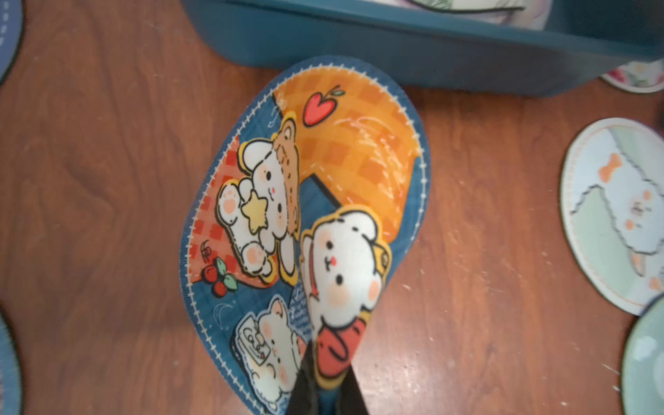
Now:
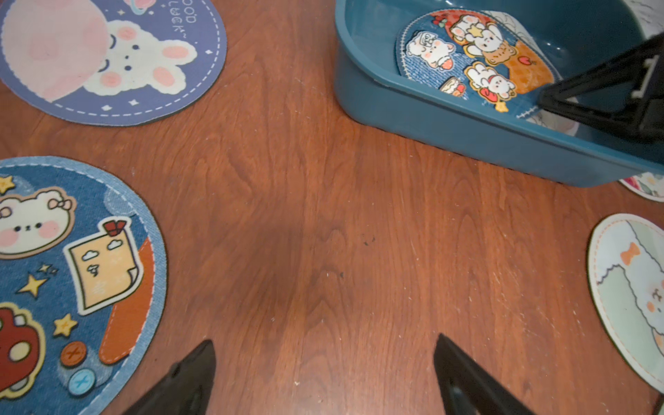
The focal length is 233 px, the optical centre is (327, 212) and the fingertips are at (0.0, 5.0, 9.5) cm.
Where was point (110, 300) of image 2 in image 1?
out of view
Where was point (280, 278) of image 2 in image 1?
[176, 312]
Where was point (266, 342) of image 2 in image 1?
[172, 391]
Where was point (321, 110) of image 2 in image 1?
[193, 66]
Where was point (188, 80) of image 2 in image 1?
out of view
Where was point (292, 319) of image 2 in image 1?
[201, 356]
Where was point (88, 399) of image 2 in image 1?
out of view
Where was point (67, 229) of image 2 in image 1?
out of view
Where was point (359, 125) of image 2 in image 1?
[252, 73]
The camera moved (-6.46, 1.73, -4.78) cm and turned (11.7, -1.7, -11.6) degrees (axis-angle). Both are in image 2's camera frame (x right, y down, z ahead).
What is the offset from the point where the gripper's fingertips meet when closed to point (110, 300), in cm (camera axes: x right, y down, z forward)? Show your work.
In image 1: out of view, so can't triangulate
Depth by eye ≈ 15.5 cm
Right of the camera ≈ -14.4 cm
Down from the camera ≈ 5.5 cm
From the fingertips = (right, down, depth) - fingertips = (-14.4, 5.5, 15.5) - (0.0, 5.0, 9.5) = (-14.4, 0.5, 6.0) cm
If I closed now, would that point be between the fingertips? no
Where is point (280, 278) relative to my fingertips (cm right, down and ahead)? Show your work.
In image 1: (176, 312)
Lens distortion: small
Without the rotation = (176, 312) rotated by (-11.7, 1.7, 11.6) degrees = (148, 335)
Shift in x = 148 - 280 = -132 px
Pixels from centre = 148 - 327 = -179 px
Depth = (focal length · move right - pixels from centre · move ahead) / shift = (233 · (-6.46) - (-179) · (-4.78)) / (-132) = (-1505.18 - 855.62) / (-132) = -2360.8 / (-132) = 17.9 cm
Right of the camera ≈ -3.6 cm
Down from the camera ≈ 4.8 cm
From the fingertips = (right, down, depth) - fingertips = (-3.6, 4.8, 17.9) - (0.0, 5.0, 9.5) = (-3.6, -0.2, 8.4) cm
If I closed now, would that point be between the fingertips? no
